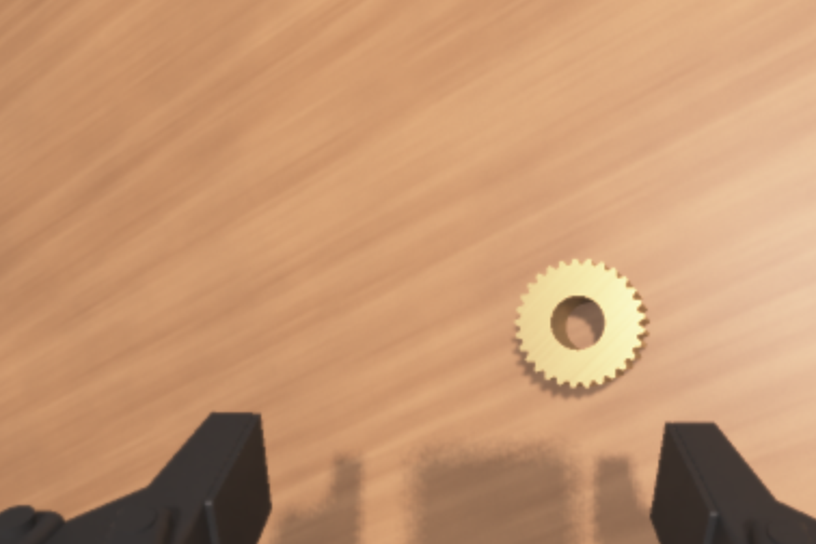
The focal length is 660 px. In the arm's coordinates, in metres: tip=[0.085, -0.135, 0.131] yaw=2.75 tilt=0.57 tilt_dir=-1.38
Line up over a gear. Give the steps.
Gear: at (553, 318)
Spot straight below the gripper: (562, 420)
Offset right in the picture ≈ 0.001 m
Offset up in the picture ≈ 0.030 m
Picture right, in the arm's axes = (cos(yaw), sin(yaw)) = (cos(2.75), sin(2.75)) = (-0.924, 0.382)
Picture up, in the arm's axes = (-sin(yaw), cos(yaw)) = (-0.382, -0.924)
Move = offset right × picture right + offset up × picture up = 0.001 × (-0.924, 0.382) + 0.030 × (-0.382, -0.924) = (-0.012, -0.027) m
Target = tip + move = (0.085, -0.135) + (-0.012, -0.027) = (0.073, -0.162) m
Length of the move = √((-0.012)² + (-0.027)²) = 0.030 m
Lined up before the move (within 0.02 m)? 0.030 ≥ 0.02, so no
